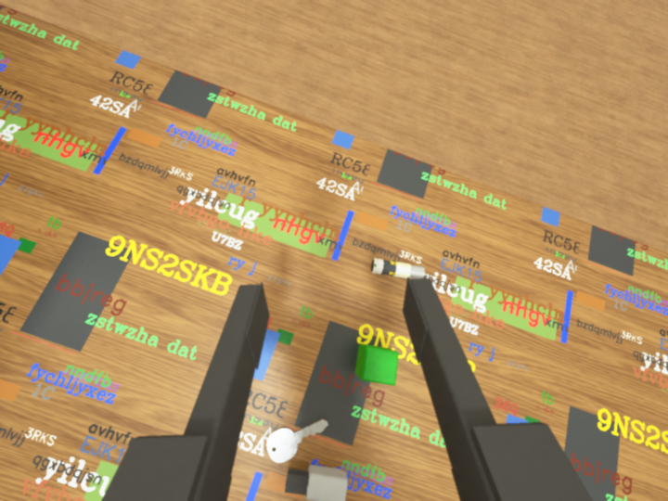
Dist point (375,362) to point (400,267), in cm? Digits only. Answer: 9
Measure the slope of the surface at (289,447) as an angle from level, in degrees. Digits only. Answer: 0
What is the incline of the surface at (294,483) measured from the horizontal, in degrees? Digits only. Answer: 0
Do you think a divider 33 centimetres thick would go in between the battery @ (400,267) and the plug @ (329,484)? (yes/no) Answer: No.
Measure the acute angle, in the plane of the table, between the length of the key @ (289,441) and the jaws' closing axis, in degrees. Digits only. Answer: 20
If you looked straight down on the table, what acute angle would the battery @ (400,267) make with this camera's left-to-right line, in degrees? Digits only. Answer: 8
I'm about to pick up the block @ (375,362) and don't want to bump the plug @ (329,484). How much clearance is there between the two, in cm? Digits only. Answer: 8
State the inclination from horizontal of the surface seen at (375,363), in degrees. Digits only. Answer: 0
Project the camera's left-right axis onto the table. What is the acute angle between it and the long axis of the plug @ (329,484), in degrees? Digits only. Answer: 10
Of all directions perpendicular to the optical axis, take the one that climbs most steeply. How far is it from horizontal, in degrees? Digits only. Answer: 14
